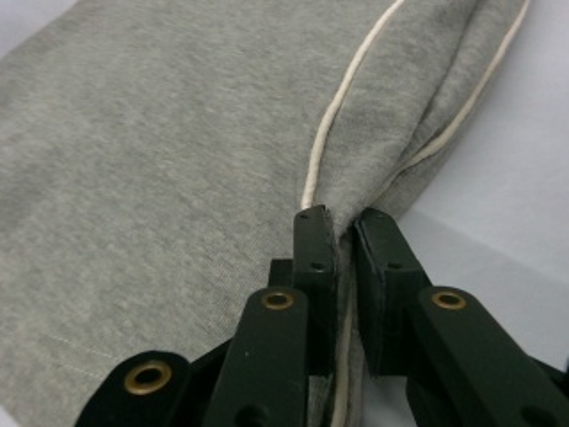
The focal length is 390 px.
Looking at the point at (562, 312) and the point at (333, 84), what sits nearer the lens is the point at (562, 312).
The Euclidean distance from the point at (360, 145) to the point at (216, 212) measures 55 mm.
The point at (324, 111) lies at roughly 145 mm from the camera.
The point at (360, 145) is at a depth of 125 mm.
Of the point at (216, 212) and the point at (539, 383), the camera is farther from the point at (216, 212).
